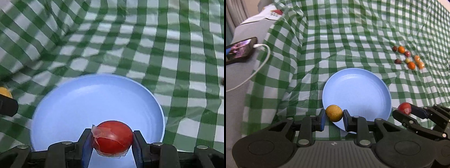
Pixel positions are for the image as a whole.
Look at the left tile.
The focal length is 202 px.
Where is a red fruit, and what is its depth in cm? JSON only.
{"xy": [112, 141], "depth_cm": 12.7}
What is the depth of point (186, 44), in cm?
45.2
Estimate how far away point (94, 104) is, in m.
0.337
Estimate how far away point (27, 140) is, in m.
0.289
